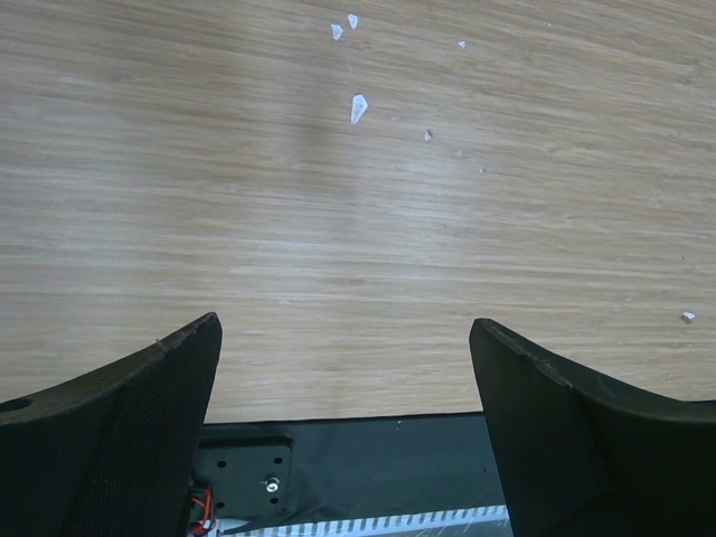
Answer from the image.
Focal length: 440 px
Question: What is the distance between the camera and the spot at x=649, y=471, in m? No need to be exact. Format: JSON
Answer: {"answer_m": 0.06}

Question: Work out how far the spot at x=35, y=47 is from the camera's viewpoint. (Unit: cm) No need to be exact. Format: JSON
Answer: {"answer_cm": 21}

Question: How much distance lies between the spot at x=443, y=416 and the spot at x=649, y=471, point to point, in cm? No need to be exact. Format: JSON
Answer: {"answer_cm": 31}

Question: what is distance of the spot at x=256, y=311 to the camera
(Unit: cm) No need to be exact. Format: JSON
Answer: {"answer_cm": 29}

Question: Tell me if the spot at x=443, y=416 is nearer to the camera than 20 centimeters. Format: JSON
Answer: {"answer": false}

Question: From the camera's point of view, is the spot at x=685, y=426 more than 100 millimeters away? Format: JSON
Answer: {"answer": false}

